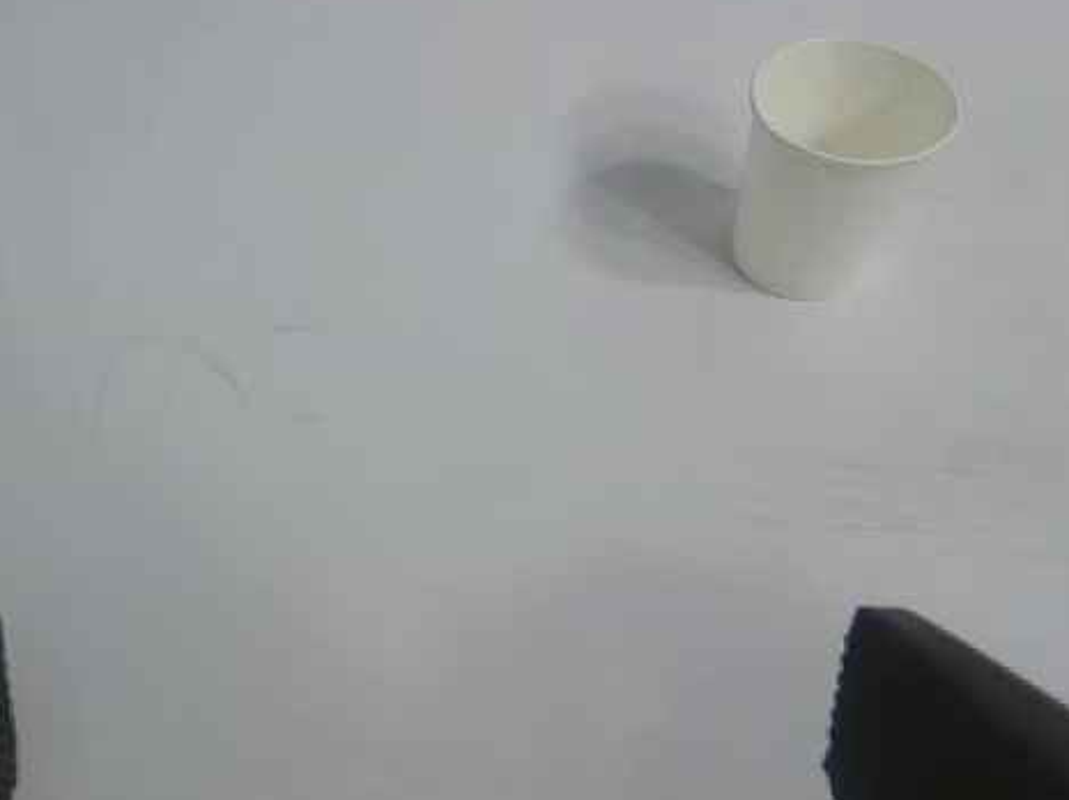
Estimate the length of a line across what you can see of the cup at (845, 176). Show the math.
Physical span ≈ 6.6 cm
Edges: (753, 115), (898, 211)
Span in the image = √((898 − 753)² + (211 − 115)²) = 174 px
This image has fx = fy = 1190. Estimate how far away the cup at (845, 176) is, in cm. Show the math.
Distance = focal length × physical span ÷ span in the image = 1190 × 6.6 ÷ 174 = 45.1 cm
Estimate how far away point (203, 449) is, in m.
0.444
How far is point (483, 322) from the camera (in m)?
0.484
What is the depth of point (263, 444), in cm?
44.6
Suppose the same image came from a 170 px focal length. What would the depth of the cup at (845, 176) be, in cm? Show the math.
Distance = focal length × physical span ÷ span in the image = 170 × 6.6 ÷ 174 = 6.4 cm
